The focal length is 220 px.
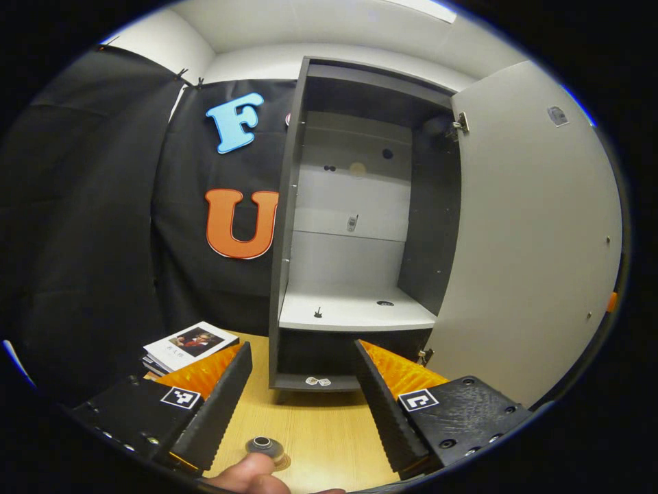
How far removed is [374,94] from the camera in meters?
0.39

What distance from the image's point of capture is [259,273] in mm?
771

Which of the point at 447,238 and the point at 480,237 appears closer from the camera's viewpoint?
the point at 480,237

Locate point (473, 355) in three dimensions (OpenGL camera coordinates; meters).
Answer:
(0.256, -0.209, -0.274)

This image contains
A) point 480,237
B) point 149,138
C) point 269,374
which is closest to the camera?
point 480,237

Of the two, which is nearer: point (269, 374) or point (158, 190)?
point (269, 374)

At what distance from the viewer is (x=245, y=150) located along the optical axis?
74.3cm

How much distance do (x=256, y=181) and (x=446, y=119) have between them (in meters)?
0.68

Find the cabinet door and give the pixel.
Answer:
[532,233]

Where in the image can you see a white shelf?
(354, 312)

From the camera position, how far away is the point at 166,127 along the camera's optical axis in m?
0.60

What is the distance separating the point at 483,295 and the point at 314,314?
313 millimetres

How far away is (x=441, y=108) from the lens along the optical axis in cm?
37.7

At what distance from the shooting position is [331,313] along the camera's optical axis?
1.355ft

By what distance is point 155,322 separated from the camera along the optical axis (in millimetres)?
689

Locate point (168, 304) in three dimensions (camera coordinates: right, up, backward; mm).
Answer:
(-695, -286, -738)

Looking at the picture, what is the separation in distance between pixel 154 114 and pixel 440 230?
3.645 ft

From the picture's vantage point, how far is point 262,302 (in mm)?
780

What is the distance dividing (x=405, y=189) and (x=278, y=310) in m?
0.54
